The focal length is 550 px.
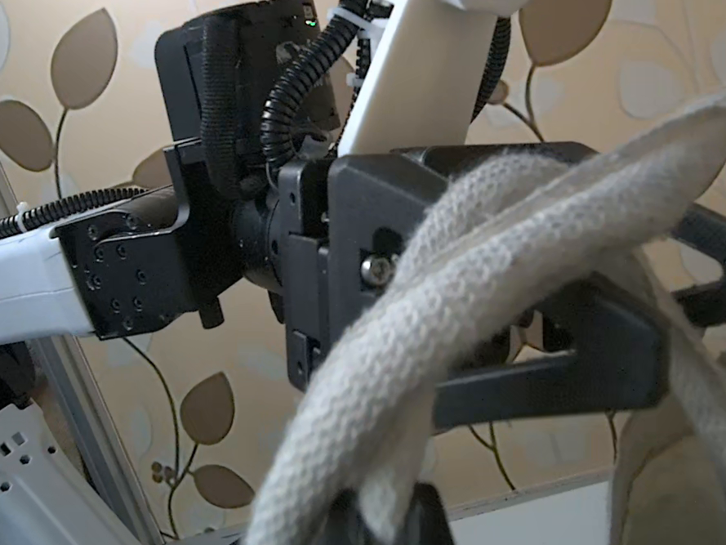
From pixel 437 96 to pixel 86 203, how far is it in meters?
0.185

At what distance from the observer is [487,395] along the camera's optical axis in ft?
0.430

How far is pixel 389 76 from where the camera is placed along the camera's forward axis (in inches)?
6.10

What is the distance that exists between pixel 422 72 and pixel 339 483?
116mm

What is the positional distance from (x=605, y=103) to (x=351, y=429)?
579mm

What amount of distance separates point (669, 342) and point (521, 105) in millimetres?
513

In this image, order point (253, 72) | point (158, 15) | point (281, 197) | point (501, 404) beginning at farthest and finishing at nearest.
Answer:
point (158, 15)
point (253, 72)
point (281, 197)
point (501, 404)

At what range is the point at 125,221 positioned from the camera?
251mm

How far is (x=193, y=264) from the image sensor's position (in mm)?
240

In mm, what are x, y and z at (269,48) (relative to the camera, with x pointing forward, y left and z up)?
(212, 37, 84)

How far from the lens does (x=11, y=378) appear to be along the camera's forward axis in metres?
0.402

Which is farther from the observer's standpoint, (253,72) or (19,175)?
(19,175)

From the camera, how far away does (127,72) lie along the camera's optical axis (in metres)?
0.620

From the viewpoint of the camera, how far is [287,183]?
0.560 feet

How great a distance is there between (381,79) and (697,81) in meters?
0.538

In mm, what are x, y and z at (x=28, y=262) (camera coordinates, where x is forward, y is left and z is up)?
(279, 164, 6)

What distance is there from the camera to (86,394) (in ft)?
2.433

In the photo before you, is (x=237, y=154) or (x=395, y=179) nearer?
(x=395, y=179)

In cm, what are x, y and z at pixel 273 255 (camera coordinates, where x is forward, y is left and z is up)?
(22.5, 3.5, 0.8)

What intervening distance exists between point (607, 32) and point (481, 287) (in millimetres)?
564

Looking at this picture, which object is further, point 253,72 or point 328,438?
point 253,72

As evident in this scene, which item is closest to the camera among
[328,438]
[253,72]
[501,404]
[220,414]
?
[328,438]

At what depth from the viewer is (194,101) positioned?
0.232m
